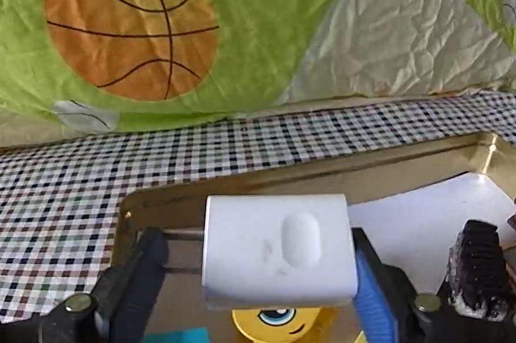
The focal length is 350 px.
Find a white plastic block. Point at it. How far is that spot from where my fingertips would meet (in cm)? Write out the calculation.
Where the fingertips would meet: pixel (252, 236), depth ≈ 13.1 cm
White plastic block: pixel (278, 249), depth ≈ 10.3 cm
Forward = object depth - fingertip depth = 10.3 - 13.1 = -2.8 cm
Right of the fingertips ≈ 0.8 cm
Down from the fingertips ≈ -0.3 cm
Distance = √(forward² + right² + down²) = √((-2.8)² + 0.8² + (-0.3)²) = 2.9 cm
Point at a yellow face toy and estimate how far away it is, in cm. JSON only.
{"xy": [278, 338], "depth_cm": 12.9}
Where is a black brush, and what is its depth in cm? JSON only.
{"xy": [481, 269], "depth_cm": 13.5}
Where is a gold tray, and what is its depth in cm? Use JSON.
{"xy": [299, 171], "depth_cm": 21.8}
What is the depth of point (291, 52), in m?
0.33
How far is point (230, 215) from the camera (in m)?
0.11
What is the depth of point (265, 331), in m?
0.13
